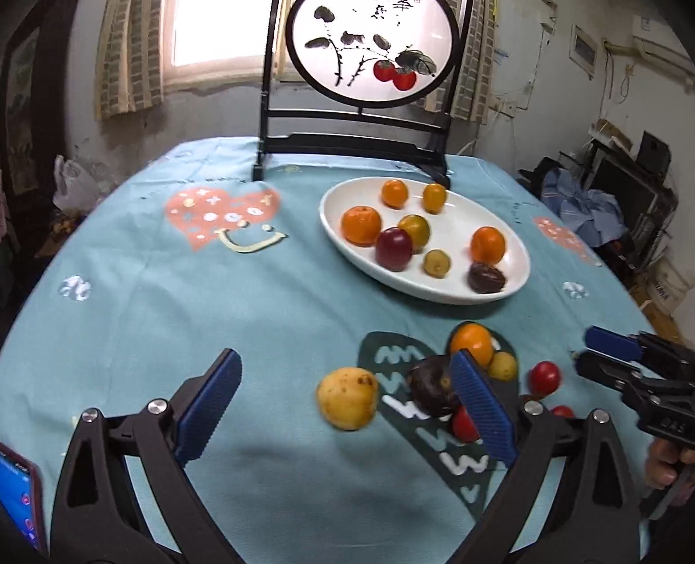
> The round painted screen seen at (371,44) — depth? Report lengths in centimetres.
~32.9 centimetres
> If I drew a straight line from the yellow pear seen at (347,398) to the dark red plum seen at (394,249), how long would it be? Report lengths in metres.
~0.145 metres
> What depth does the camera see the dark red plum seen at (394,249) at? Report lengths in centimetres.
~24.5 centimetres
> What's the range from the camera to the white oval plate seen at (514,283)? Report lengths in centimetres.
~23.7 centimetres
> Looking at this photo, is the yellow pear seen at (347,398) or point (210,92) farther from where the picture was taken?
Point (210,92)
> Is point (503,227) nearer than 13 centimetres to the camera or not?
Nope
